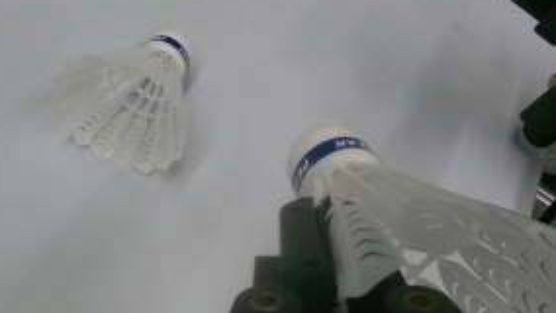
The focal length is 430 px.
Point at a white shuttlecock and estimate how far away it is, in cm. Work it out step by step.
Location: (120, 85)
Edges: (74, 128), (180, 96)
Span in the image = sqrt((180 - 74)^2 + (128 - 96)^2) = 111 px
Actual span: about 5.8 cm
Depth = focal length * actual span / span in the image = 430 * 5.8 / 111 = 22.5 cm
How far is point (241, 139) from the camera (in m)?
0.251
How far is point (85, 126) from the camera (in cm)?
22.4
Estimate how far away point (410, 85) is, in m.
0.311
